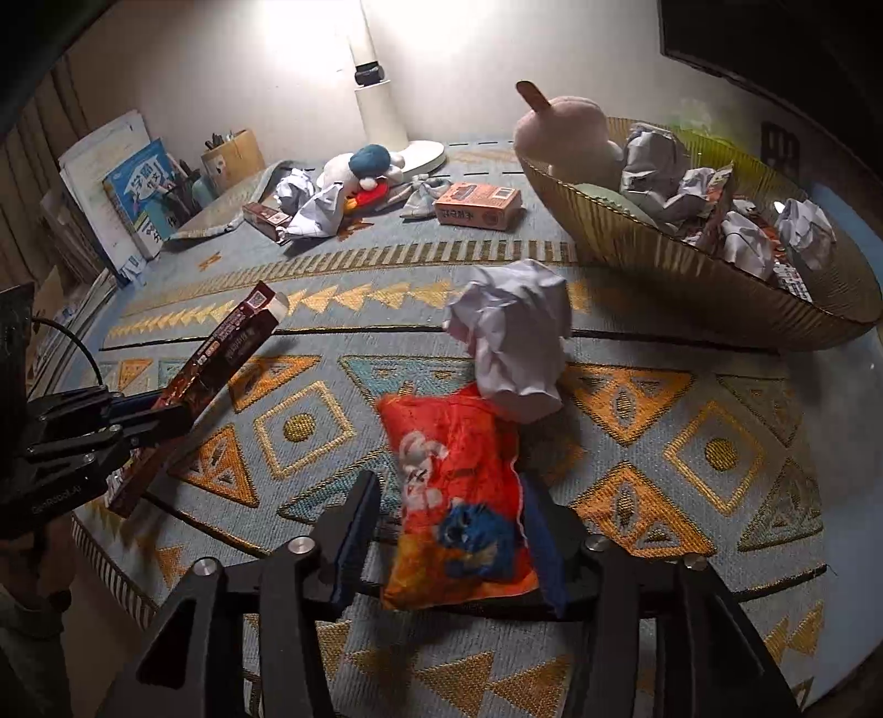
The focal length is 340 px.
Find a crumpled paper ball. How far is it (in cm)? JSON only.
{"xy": [514, 337], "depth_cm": 11.1}
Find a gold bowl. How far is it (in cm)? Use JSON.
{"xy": [690, 288], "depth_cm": 10.3}
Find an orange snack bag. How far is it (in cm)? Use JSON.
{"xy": [458, 497], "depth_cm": 10.1}
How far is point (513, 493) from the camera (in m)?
0.108
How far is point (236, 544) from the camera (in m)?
0.127
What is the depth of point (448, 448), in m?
0.111
